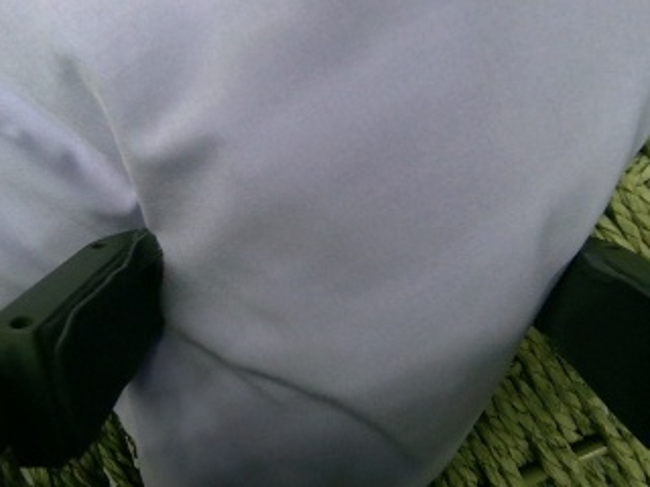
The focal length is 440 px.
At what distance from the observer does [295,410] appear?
9.1cm

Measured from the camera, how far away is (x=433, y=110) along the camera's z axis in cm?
8.4

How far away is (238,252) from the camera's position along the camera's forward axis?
0.090 m

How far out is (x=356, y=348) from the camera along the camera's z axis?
0.087 meters

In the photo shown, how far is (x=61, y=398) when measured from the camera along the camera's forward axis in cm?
6.2

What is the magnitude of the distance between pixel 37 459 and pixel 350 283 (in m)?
0.058

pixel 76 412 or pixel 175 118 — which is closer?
pixel 76 412

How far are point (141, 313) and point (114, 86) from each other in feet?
0.159

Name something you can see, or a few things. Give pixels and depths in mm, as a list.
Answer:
- cloth (323,151): 86 mm

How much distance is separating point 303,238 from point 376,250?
0.014 metres

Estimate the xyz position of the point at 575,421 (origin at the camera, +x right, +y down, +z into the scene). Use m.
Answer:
(0.056, 0.039, 0.098)

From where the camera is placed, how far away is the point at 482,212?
3.26 inches

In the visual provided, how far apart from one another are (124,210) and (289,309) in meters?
0.044

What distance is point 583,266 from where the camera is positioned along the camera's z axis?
0.245 ft

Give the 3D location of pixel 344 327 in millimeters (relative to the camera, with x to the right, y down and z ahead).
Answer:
(4, 17, 87)

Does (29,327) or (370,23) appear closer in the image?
(29,327)

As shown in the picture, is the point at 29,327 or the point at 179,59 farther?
the point at 179,59

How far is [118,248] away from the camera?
0.084 metres
